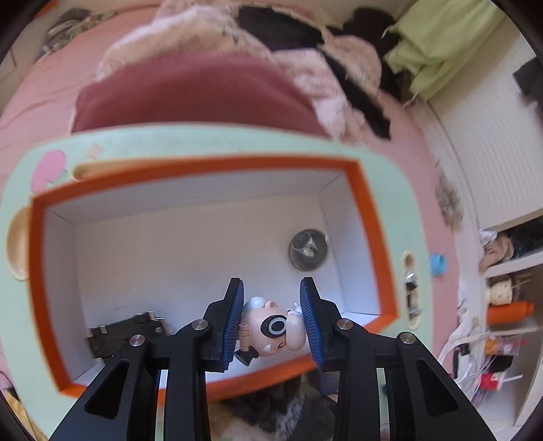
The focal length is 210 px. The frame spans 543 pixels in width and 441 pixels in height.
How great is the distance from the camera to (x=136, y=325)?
0.373 ft

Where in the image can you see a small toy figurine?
[271,327]

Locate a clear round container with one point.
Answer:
(309, 249)

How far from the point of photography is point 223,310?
0.312ft

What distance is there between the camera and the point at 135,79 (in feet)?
0.582

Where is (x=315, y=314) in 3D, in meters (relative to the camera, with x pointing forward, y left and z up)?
(0.087, -0.020, -0.042)

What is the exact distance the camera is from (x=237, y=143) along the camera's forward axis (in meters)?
0.197

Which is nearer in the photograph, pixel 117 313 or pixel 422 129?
pixel 117 313

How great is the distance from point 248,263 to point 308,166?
3.37 inches

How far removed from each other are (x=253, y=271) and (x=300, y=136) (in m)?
0.154

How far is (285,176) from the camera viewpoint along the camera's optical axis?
0.510ft

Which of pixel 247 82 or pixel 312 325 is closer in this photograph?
pixel 312 325

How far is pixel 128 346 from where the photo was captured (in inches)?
2.43

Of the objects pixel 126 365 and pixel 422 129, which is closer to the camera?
pixel 126 365

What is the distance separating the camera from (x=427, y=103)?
0.629m

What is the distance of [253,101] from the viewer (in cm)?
22.1

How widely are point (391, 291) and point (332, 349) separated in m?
0.082

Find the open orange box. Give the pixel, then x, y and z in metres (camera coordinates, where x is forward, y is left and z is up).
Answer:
(361, 189), at (0.149, -0.067, 0.024)

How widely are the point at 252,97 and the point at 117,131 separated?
0.510 ft

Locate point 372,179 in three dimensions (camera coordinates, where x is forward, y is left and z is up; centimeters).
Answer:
(24.4, -12.7, 5.2)
